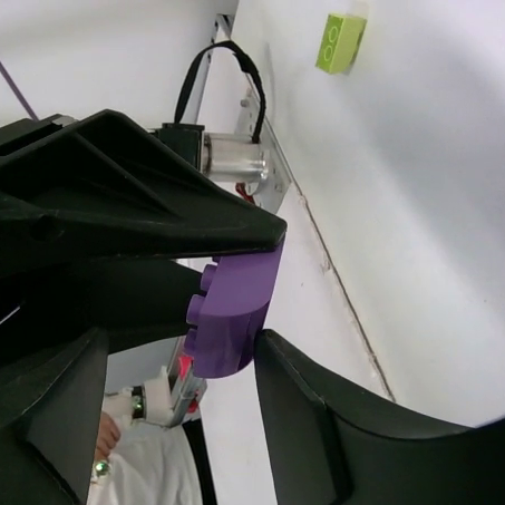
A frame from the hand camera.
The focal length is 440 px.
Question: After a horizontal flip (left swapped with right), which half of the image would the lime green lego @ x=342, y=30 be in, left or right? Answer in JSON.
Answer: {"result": "left"}

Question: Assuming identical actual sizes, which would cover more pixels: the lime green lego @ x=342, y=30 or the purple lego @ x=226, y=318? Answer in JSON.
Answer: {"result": "the purple lego"}

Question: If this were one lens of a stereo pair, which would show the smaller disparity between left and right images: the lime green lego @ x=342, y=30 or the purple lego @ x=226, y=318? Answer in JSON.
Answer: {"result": "the lime green lego"}

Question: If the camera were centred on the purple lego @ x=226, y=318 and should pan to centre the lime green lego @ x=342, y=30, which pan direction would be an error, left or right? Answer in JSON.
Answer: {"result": "left"}

